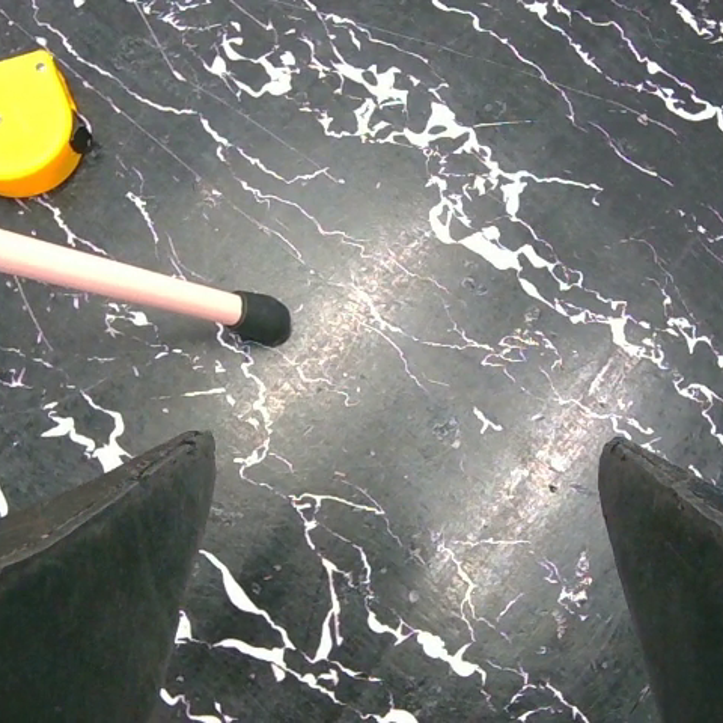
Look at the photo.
Operator: If the hand keeps moving straight where it points, how far until the fingertips are level with the yellow case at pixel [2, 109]?
Robot: 183 millimeters
Operator: For alignment with the yellow case, is a rightward move of the end effector required? True or false?
Robot: False
